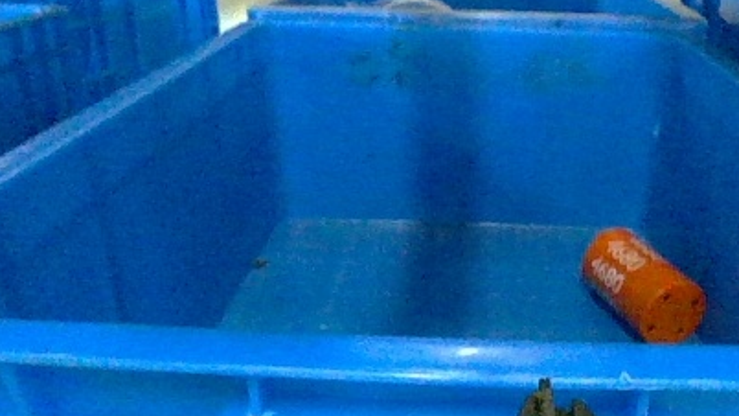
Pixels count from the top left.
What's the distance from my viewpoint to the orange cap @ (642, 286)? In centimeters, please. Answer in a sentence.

The orange cap @ (642, 286) has a depth from the camera of 43.9 cm.

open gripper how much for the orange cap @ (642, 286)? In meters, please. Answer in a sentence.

The breadth of the orange cap @ (642, 286) is about 0.046 m.

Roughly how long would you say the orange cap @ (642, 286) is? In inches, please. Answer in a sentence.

The estimate for the length of the orange cap @ (642, 286) is 3.4 in.

